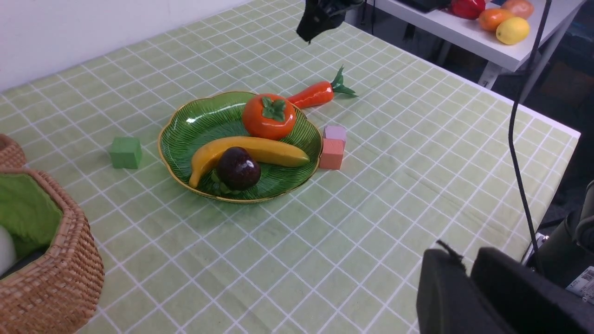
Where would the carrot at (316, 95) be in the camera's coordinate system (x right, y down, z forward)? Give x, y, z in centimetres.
(3.0, -14.1, 77.4)
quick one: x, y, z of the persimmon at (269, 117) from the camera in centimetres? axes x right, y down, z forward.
(-4.9, -8.7, 66.4)
